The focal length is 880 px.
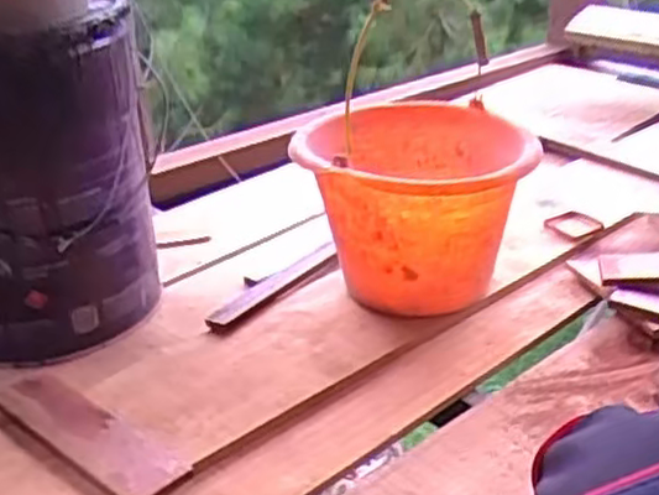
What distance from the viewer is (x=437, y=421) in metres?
0.916

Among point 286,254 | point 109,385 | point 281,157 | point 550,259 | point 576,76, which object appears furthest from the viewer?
point 576,76

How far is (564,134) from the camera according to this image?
1506 mm

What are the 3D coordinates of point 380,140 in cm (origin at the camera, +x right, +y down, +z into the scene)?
(6.2, -13.0, 107.3)

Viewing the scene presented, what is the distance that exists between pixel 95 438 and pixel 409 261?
1.202 feet

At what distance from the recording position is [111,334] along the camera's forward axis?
1032mm

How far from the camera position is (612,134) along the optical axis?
4.836ft

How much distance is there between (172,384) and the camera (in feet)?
3.047

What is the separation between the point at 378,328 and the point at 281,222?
1.237 feet

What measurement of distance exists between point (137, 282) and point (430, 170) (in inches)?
15.63

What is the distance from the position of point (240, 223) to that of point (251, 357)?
379 millimetres

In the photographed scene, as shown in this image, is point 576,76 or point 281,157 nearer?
point 281,157

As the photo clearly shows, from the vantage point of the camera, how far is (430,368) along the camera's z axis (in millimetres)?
950

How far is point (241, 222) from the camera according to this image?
132.2 cm

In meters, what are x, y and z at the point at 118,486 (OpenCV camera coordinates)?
(-0.185, 0.211, 0.797)

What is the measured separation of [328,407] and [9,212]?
1.207 ft

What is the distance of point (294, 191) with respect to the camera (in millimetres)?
1384

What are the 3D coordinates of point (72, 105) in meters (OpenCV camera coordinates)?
(-0.244, -0.135, 0.874)

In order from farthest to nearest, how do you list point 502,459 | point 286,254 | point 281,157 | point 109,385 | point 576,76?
1. point 576,76
2. point 281,157
3. point 286,254
4. point 109,385
5. point 502,459

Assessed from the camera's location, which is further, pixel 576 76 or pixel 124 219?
pixel 576 76

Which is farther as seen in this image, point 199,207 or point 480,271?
point 199,207

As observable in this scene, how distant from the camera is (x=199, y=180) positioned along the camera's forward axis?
136.3 centimetres

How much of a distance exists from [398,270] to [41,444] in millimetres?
402
